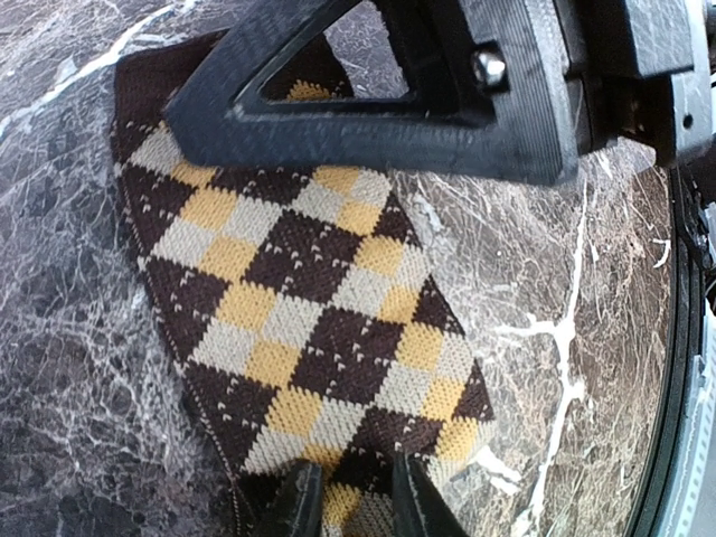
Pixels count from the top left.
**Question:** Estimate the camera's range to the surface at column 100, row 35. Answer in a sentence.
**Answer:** It's 0.106 m away.

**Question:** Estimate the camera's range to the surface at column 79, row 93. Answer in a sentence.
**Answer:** It's 0.099 m away.

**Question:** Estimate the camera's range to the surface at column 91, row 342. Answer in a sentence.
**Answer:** It's 0.086 m away.

